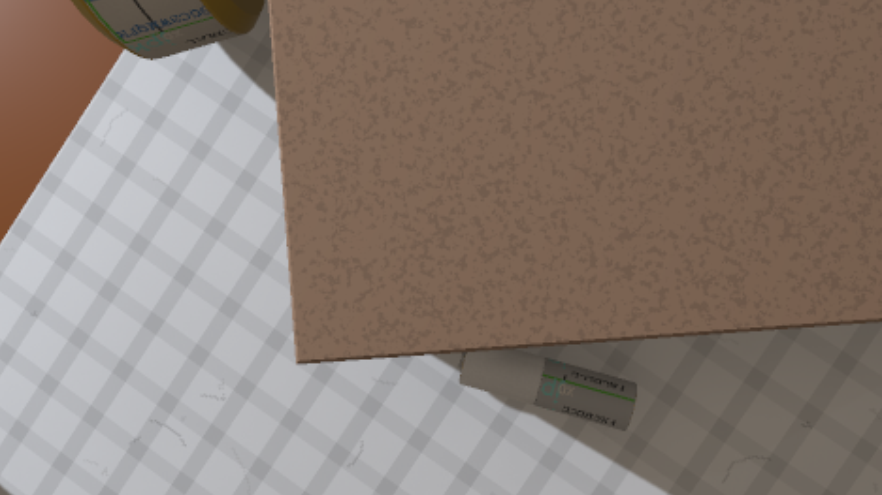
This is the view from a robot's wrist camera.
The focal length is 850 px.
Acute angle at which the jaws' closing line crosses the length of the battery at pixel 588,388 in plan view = 14 degrees
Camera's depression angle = 83 degrees
